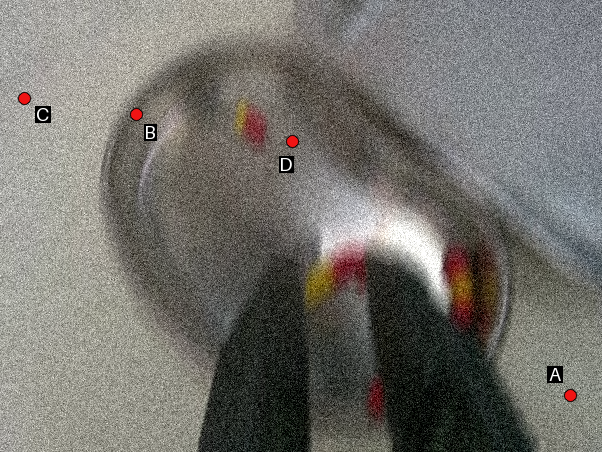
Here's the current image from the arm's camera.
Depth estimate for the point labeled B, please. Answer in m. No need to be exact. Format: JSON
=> {"estimate_m": 0.17}
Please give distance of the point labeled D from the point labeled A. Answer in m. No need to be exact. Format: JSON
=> {"estimate_m": 0.15}
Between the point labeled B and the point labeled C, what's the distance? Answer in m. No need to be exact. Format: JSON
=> {"estimate_m": 0.09}
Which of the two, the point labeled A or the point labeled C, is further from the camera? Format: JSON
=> {"estimate": "point labeled C"}
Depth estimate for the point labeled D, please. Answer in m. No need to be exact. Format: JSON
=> {"estimate_m": 0.18}
